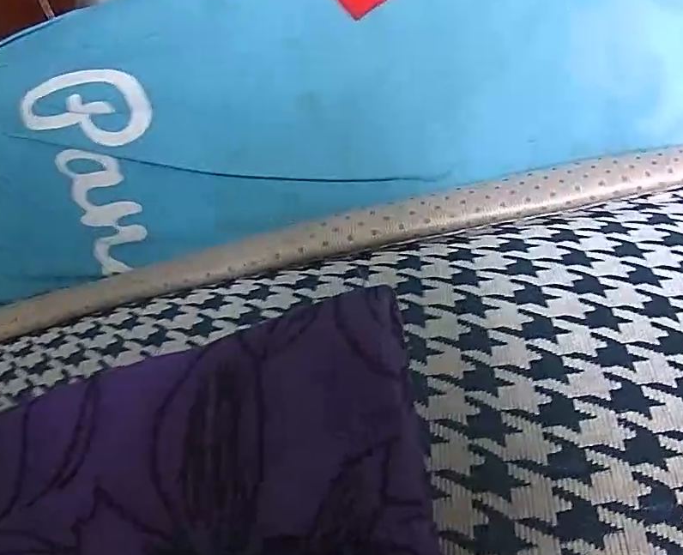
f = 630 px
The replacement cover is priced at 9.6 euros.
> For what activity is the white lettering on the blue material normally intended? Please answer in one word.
Reading
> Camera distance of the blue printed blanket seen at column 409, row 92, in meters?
0.336 metres
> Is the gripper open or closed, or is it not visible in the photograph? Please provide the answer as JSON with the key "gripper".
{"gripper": "not visible"}
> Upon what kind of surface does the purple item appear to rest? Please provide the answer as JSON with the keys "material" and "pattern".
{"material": "fabric", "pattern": "black-and-white houndstooth"}
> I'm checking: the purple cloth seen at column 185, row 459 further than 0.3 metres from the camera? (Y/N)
N
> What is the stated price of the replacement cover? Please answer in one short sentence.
The stated price is 9.6 euros.
